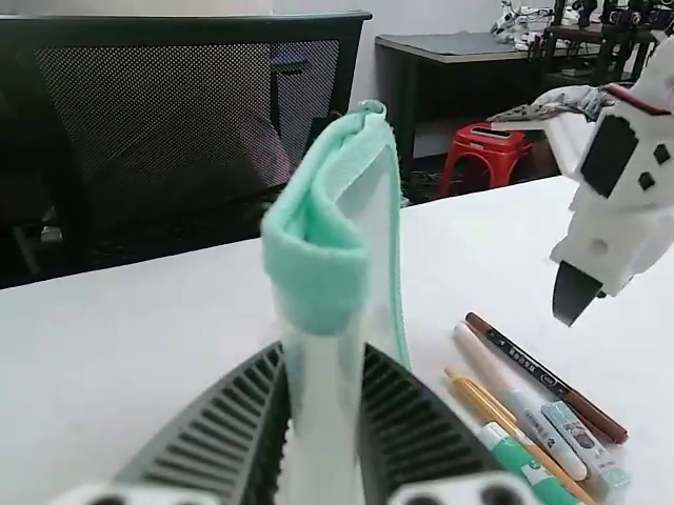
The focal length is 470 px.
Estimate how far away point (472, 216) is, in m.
0.567
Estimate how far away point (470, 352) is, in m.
0.359
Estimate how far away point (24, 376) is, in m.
0.341
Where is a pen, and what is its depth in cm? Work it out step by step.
Pixel: (593, 416)
Edges: (467, 315), (624, 441)
Apparent size = sqrt((624 - 467)**2 + (441 - 315)**2) = 201 px
True size ~ 13.2 cm
Depth = focal length * true size / apparent size = 470 * 13.2 / 201 = 30.9 cm
